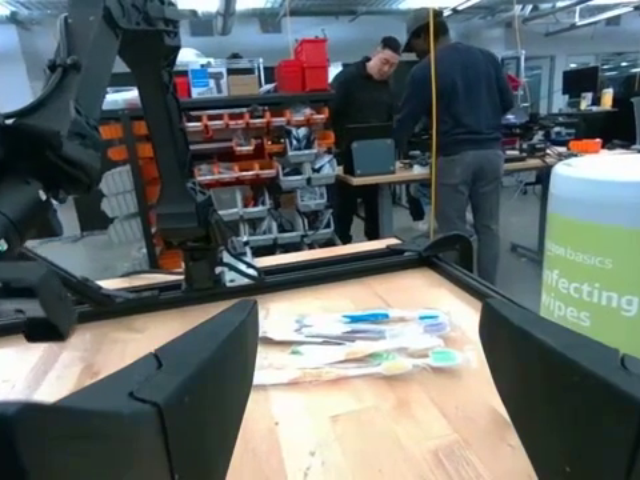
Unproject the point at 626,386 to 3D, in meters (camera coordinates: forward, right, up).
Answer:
(0.062, 0.045, -0.021)

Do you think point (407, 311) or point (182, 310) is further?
point (182, 310)

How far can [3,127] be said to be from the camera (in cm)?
30.8

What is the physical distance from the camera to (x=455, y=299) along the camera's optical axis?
601 millimetres

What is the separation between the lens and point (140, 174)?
8.163 ft

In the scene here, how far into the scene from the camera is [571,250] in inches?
10.65

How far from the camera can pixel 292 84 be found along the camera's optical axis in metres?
2.18

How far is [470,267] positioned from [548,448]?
69.3 centimetres

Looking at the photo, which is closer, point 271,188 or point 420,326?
point 420,326

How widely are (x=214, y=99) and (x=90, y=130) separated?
5.975 feet

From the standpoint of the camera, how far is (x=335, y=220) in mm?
2442

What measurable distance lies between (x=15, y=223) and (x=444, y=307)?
482mm

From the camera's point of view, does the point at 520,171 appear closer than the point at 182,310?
No

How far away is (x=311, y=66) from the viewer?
2.16 m

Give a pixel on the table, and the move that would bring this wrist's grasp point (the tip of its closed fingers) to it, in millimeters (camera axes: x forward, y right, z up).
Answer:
[352, 314], offset (451, 31, -76)

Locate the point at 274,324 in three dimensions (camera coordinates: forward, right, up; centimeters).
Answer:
(56.5, -6.0, -11.1)

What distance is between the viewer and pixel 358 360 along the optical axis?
45.9cm

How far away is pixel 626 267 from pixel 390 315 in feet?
1.09
